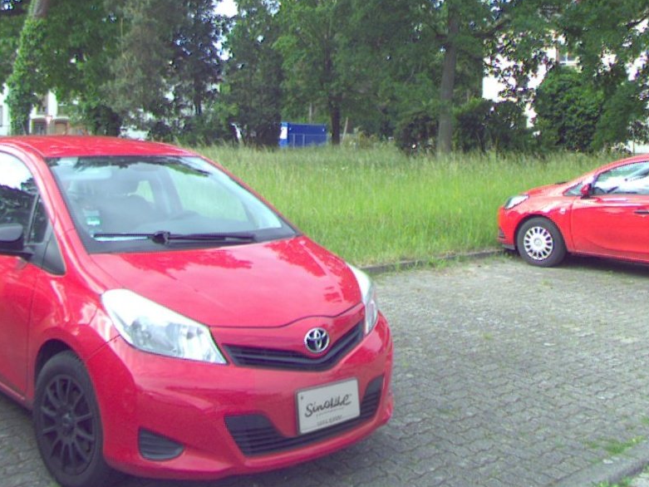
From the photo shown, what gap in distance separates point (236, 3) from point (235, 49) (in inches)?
125

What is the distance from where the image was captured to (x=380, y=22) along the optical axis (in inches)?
1282

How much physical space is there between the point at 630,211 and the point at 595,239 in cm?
54

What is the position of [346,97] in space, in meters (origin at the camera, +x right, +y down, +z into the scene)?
(1.46, -9.64, 56.45)

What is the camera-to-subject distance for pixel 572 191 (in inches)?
404

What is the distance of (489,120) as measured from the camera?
4138cm

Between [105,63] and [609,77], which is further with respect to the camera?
[609,77]

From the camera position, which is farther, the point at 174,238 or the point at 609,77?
the point at 609,77

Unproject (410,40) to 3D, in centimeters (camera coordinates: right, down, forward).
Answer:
(330, -746, 3131)

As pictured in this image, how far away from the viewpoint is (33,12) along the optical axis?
24971 mm

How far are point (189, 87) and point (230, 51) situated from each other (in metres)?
4.24

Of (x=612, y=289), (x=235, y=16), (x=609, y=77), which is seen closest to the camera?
(x=612, y=289)

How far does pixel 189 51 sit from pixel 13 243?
54482 mm

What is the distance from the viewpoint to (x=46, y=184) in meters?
4.08

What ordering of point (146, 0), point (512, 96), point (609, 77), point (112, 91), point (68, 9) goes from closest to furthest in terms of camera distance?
point (146, 0), point (112, 91), point (68, 9), point (512, 96), point (609, 77)

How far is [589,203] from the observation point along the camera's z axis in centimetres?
1010

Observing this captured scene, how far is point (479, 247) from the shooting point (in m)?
11.0

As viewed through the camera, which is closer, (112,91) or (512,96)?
(112,91)

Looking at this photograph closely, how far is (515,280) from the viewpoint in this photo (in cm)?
919

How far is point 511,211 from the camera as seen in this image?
35.7 ft

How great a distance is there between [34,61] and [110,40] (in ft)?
13.3

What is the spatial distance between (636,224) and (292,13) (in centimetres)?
4479

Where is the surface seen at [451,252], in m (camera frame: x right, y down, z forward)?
(1.56, 0.09, 10.52)
